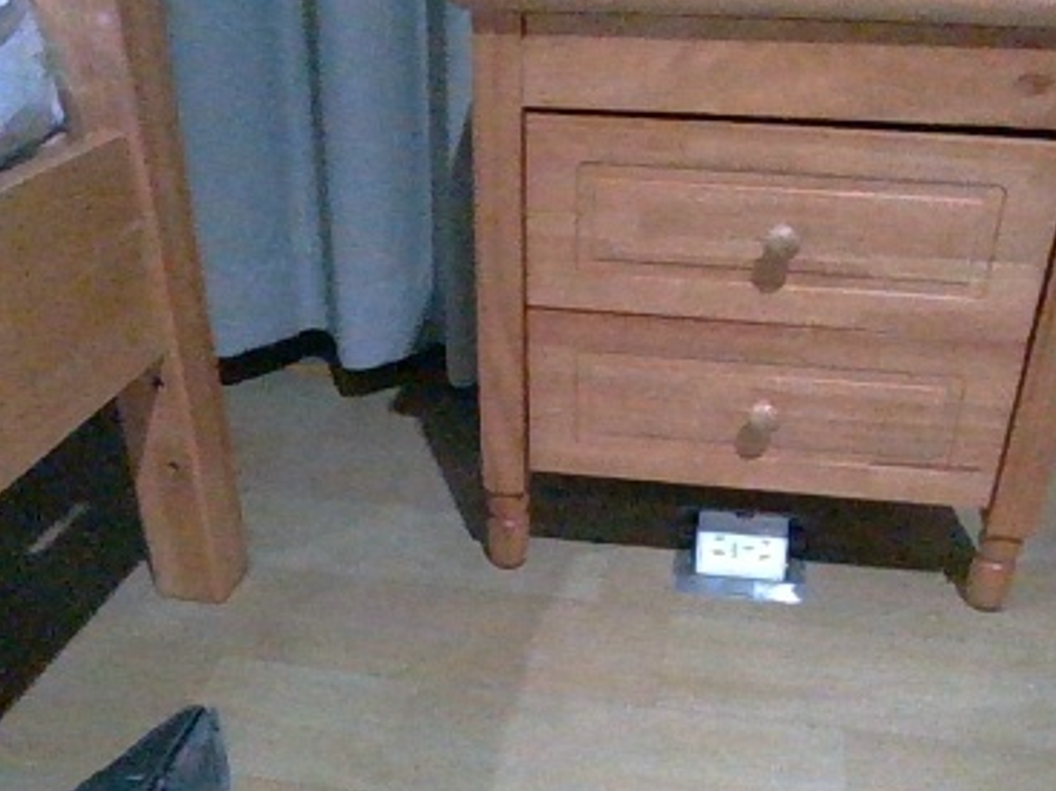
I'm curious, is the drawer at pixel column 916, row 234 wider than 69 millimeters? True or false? True
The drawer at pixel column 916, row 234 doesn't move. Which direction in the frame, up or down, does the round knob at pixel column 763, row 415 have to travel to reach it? Up
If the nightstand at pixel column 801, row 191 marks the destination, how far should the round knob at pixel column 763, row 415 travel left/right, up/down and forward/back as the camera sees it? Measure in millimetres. 13 millimeters right, 148 millimeters up, 82 millimeters back
